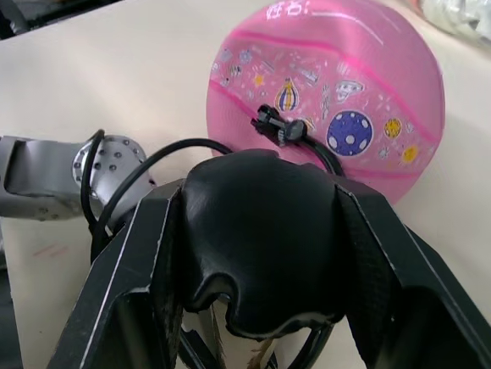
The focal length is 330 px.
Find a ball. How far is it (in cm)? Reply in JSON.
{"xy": [335, 59], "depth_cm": 19.6}
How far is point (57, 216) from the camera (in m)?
0.28
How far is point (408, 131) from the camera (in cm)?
20.7
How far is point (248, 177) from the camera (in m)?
0.08
